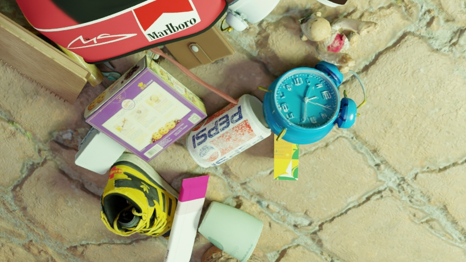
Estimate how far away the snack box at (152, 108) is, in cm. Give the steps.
Edge pixels: (112, 139), (179, 81)
True size ~ 14.7 cm
Size in the image = sqrt((179 - 112)**2 + (139 - 81)**2) = 89 px
Focal length ~ 490 px
Distance from the camera = focal length * true size / size in the image = 490 * 14.7 / 89 = 80.9 cm
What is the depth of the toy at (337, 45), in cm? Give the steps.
Edge pixels: (300, 27), (354, 60)
True size ~ 9.3 cm
Size in the image = sqrt((354 - 300)**2 + (60 - 27)**2) = 63 px
Distance from the camera = focal length * true size / size in the image = 490 * 9.3 / 63 = 72.3 cm
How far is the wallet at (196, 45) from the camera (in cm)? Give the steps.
Edge pixels: (175, 59), (226, 39)
True size ~ 8.6 cm
Size in the image = sqrt((226 - 175)**2 + (59 - 39)**2) = 55 px
Distance from the camera = focal length * true size / size in the image = 490 * 8.6 / 55 = 76.6 cm
